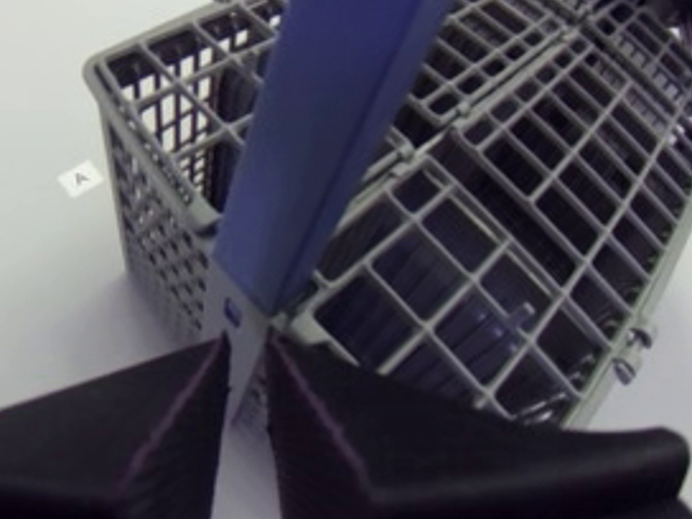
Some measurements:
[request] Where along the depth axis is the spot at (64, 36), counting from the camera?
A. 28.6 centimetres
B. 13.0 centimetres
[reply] A
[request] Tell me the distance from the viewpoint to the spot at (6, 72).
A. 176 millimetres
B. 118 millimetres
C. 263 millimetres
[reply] C
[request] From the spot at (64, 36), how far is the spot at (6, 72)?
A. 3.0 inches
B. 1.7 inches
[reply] B
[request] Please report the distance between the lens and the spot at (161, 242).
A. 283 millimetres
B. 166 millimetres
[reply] B
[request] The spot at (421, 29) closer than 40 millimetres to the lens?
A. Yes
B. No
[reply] B
